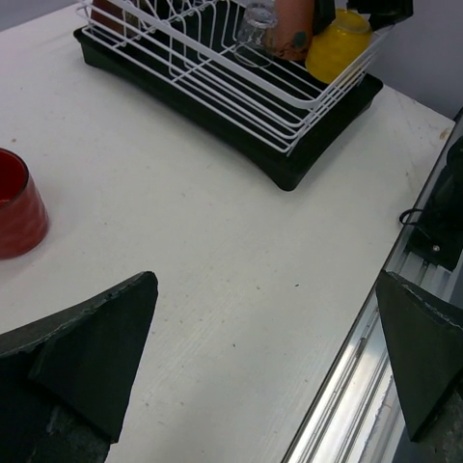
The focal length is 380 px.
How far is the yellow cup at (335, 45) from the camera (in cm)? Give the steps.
True span ~ 6.2 cm
Opposite edges: (321, 33), (354, 60)
Span in the image = sqrt((354 - 321)**2 + (60 - 33)**2) = 43 px
Depth = focal length * true span / span in the image = 380 * 6.2 / 43 = 54.8 cm
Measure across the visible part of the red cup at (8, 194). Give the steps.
True span ~ 11.0 cm
Opposite edges: (8, 151), (8, 258)
Span in the image = 258 - 151 = 107 px
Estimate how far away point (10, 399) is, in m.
0.07
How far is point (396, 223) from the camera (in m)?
0.54
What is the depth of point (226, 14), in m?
0.68
